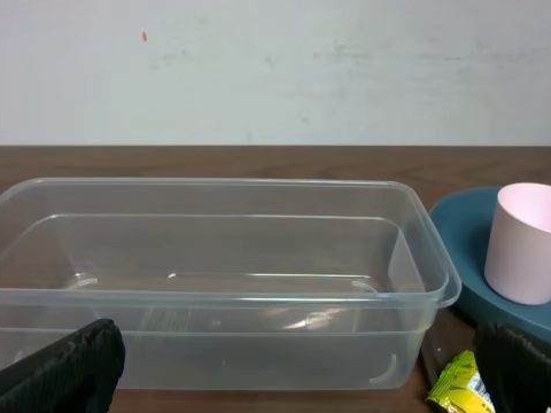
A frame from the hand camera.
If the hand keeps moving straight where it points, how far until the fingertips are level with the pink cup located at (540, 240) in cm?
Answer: 15.9 centimeters
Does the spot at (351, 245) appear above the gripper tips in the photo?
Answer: Yes
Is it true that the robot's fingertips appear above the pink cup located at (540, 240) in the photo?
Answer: No
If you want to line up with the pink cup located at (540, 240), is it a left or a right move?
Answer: Right
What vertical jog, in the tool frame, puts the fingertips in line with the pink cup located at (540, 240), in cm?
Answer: 6.7 centimeters down
